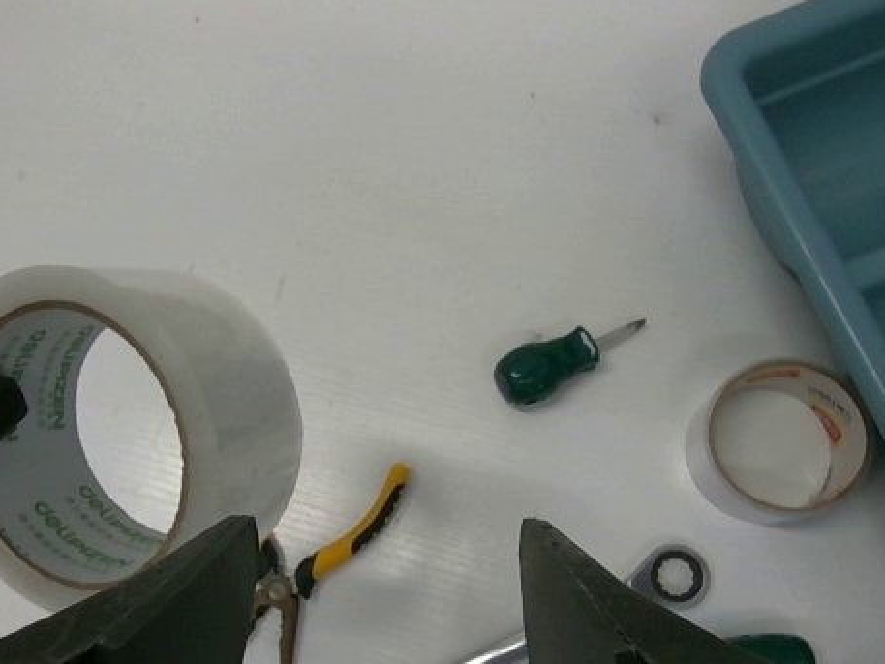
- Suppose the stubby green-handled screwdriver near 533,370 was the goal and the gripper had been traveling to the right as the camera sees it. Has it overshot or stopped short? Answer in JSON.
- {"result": "stopped short"}
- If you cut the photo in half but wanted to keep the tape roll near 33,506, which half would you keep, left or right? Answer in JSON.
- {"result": "left"}
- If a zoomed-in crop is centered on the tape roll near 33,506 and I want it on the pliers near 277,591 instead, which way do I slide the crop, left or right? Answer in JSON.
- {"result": "right"}
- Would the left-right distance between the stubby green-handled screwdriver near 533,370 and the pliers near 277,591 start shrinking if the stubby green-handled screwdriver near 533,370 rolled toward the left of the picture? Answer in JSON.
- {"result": "yes"}
